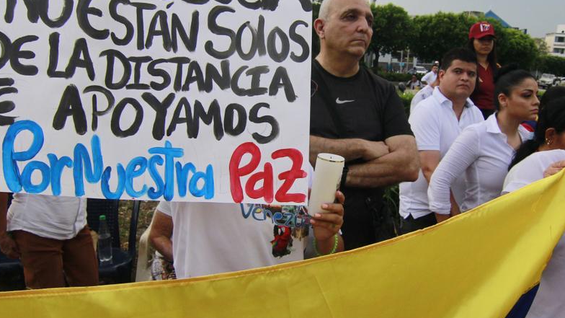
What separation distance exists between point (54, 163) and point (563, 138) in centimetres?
243

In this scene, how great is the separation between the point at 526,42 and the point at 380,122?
50.0 meters

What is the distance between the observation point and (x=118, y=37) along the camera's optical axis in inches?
59.6

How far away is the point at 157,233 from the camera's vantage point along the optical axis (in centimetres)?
206

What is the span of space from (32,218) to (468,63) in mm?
2999

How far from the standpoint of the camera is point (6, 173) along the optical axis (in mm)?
1359

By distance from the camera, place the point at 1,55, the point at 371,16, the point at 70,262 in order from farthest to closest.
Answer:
1. the point at 70,262
2. the point at 371,16
3. the point at 1,55

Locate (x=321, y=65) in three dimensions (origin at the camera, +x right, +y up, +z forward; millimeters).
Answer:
(190, 461, 2589)

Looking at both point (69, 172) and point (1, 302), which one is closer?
point (1, 302)

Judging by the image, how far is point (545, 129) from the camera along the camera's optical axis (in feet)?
9.03

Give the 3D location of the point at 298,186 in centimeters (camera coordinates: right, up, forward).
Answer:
(5, -8, 154)

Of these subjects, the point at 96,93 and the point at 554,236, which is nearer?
the point at 96,93

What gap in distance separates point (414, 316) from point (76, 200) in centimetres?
206

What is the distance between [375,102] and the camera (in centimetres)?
255

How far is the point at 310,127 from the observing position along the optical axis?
2472 millimetres

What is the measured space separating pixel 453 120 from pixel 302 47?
93.7 inches

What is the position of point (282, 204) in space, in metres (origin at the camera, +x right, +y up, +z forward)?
(0.00, -0.14, 1.57)

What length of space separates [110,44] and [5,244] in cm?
190

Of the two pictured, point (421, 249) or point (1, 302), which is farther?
point (421, 249)

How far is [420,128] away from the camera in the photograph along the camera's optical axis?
362 cm

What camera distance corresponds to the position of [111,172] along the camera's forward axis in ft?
4.74

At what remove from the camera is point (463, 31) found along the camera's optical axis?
158ft

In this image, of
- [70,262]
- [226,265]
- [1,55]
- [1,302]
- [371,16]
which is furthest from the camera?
[70,262]
